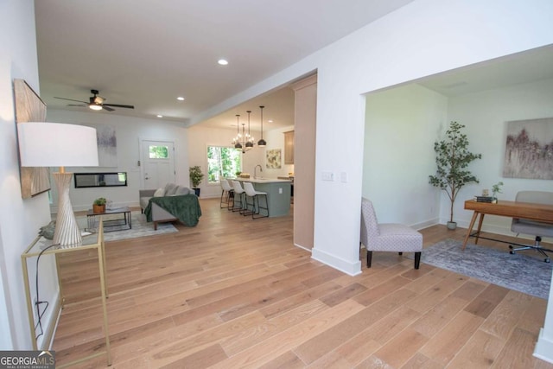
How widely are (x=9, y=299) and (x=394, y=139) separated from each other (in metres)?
4.55

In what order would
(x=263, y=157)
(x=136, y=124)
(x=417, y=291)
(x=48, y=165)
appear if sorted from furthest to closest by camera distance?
(x=263, y=157) → (x=136, y=124) → (x=417, y=291) → (x=48, y=165)

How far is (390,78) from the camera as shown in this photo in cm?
225

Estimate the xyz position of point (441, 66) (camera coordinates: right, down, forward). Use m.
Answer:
(1.34, -0.96, 1.90)

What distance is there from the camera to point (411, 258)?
3197 mm

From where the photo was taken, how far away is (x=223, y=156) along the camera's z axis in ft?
30.7

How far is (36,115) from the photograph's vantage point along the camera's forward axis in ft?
5.57

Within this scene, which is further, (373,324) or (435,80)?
(435,80)

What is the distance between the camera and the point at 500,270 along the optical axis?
2803 mm

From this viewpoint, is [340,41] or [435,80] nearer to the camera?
[340,41]

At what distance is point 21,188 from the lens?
1.43 metres

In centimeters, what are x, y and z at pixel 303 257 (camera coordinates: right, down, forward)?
(38, 100, 324)

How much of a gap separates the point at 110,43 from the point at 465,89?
574cm

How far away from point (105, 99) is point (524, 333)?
7.26m

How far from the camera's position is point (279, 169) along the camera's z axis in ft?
31.2

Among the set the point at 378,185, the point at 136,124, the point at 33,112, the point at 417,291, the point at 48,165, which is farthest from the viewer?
the point at 136,124

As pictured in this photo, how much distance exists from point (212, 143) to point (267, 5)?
7285 millimetres

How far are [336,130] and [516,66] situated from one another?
2.92m

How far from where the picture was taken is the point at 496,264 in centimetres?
300

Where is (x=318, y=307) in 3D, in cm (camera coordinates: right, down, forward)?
(37, 110, 210)

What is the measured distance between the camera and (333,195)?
9.47 feet

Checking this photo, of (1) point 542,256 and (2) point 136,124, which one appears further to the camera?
(2) point 136,124

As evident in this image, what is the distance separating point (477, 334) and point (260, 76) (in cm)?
398
